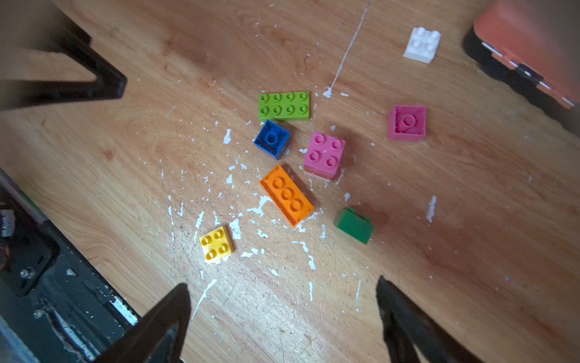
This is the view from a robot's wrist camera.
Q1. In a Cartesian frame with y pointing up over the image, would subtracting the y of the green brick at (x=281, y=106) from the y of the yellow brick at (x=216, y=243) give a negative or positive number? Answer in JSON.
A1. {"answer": "negative"}

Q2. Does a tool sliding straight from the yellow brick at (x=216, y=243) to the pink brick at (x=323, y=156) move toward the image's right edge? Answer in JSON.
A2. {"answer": "yes"}

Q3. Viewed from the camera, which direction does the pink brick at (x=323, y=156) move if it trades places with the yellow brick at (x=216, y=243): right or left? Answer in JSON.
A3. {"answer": "left"}

